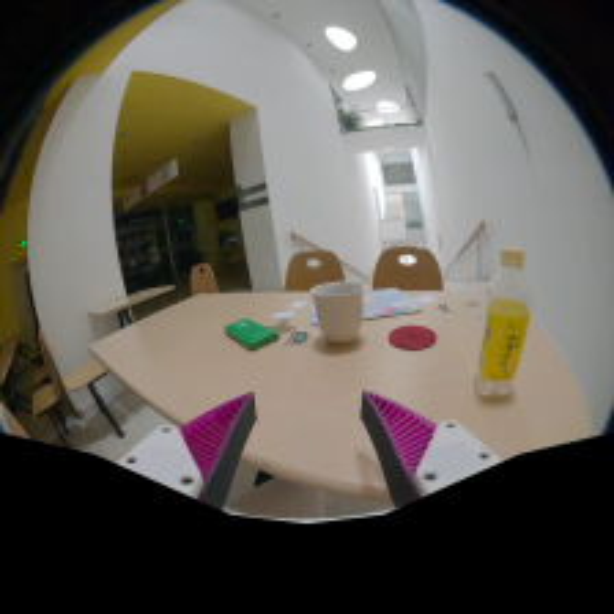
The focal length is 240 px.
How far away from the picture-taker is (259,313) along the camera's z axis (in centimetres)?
63.6

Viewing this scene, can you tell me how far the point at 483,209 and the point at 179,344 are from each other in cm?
392.3

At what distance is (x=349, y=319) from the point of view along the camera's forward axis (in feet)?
1.254

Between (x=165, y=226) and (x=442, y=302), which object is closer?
(x=442, y=302)

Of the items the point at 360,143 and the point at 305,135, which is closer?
the point at 305,135

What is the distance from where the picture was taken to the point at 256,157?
3.175m

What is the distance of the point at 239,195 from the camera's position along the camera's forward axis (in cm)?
357.8

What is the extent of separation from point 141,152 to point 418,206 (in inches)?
233.19

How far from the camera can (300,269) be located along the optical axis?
52.75 inches

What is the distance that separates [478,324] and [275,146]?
3.992 m

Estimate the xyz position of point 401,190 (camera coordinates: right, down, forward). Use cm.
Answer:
(220.4, -270.4, 484.3)

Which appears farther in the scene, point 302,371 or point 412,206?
point 412,206

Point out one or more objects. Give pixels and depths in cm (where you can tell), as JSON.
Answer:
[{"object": "pale wooden table", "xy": [302, 385], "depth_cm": 31.3}, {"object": "dark red round coaster", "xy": [412, 341], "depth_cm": 37.2}, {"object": "clear bottle", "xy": [502, 330]}, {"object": "white paper cup", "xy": [338, 311], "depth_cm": 37.5}]

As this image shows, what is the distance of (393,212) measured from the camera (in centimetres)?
512.5

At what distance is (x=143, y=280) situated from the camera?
574.0cm

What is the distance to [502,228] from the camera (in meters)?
2.144

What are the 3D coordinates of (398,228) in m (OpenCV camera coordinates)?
(2.174, -1.835, 5.217)

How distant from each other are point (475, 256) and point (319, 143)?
3.747 metres
